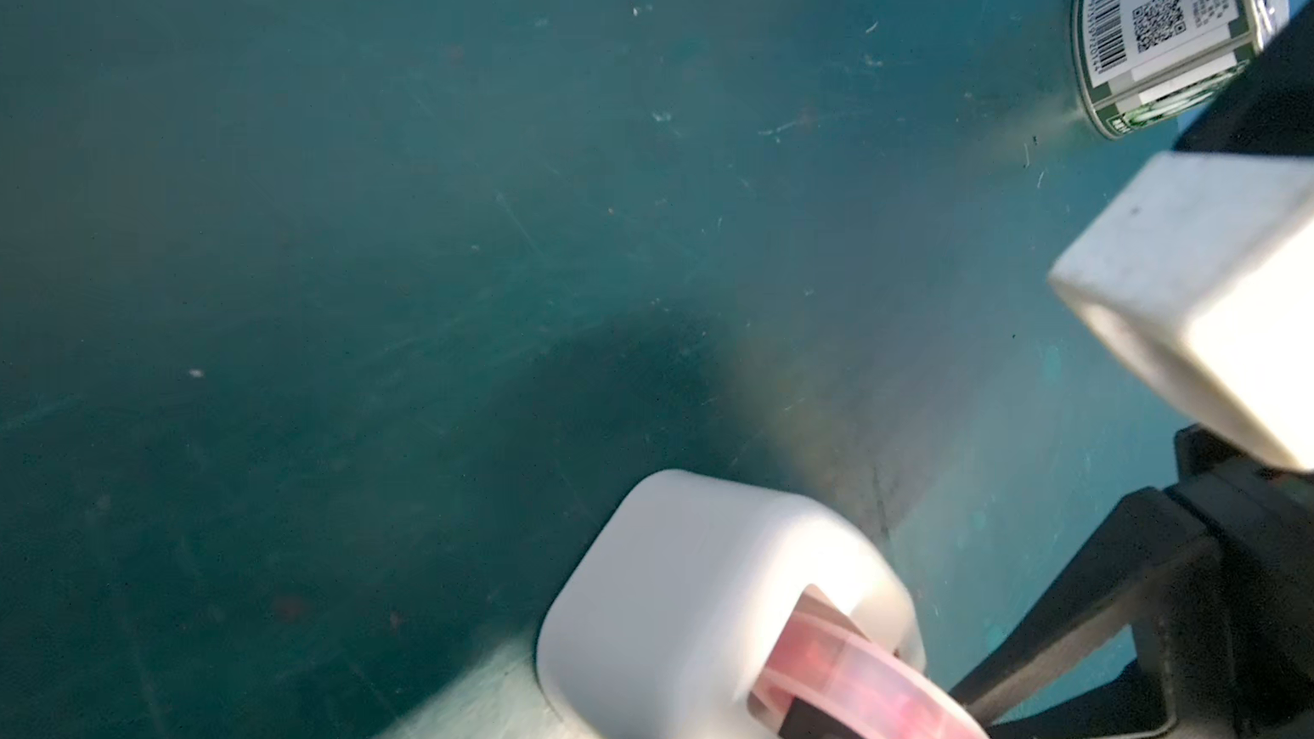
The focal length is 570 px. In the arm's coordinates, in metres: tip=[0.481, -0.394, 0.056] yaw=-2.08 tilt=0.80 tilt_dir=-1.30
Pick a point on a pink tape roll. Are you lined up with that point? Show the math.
Pink tape roll: pixel (882, 707)
Going straight down, the gripper lands at: (731, 721)
Gap right in the picture ≈ 0.020 m
Gap up in the picture ≈ 0.002 m
Picture right, in the arm's axes = (cos(yaw), sin(yaw)) = (cos(-2.08), sin(-2.08)) = (-0.487, -0.873)
Picture up, in the arm's axes = (-sin(yaw), cos(yaw)) = (0.873, -0.487)
Move = gap right × picture right + gap up × picture up = 0.020 × (-0.487, -0.873) + 0.002 × (0.873, -0.487) = (-0.008, -0.018) m
Target = tip + move = (0.481, -0.394) + (-0.008, -0.018) = (0.473, -0.412) m
Distance to move = √((-0.008)² + (-0.018)²) = 0.01970 m
Lined up (within 0.02 m)? 0.01970 < 0.02, so yes
